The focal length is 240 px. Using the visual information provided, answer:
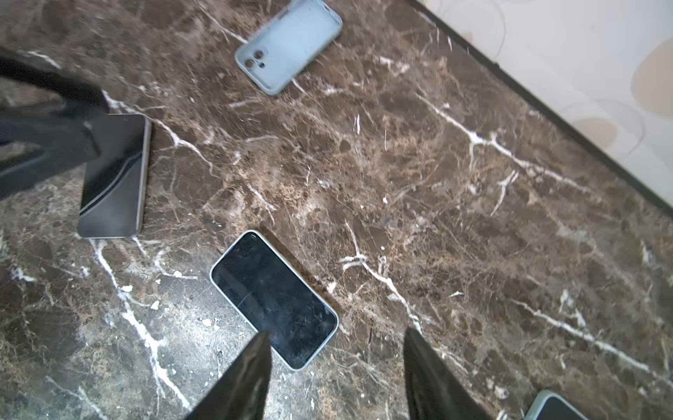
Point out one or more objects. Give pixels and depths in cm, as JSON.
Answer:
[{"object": "pale-rimmed phone", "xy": [272, 298], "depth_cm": 27.2}]

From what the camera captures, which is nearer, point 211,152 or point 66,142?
point 66,142

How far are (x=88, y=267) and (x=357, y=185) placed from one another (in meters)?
0.335

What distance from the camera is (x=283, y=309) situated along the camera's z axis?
27.0cm

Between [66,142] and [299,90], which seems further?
[299,90]

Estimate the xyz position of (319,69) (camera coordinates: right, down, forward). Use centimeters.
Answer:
(-2.4, -18.2, 33.0)

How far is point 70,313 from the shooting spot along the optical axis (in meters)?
0.269

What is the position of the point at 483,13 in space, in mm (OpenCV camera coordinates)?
(209, -260, 335)

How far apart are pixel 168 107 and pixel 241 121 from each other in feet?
0.324

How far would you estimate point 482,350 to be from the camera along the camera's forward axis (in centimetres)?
27.5

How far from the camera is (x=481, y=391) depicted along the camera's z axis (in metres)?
0.268

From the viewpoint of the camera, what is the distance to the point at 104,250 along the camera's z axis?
28.1 cm

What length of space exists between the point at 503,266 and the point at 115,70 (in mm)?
565

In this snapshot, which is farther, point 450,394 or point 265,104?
point 265,104

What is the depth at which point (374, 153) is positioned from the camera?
0.312 m

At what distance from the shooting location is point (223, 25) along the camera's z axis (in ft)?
1.104

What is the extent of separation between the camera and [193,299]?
0.905 feet

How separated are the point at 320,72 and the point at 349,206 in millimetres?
183
